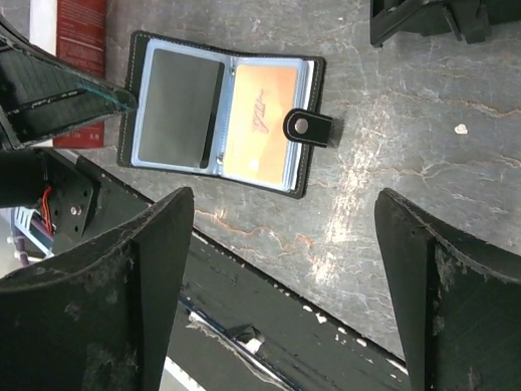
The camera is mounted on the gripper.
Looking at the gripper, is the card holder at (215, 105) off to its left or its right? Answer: left
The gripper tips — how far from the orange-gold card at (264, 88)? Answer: Something like 161 millimetres.
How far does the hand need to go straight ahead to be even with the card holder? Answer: 144 millimetres from the fingertips.
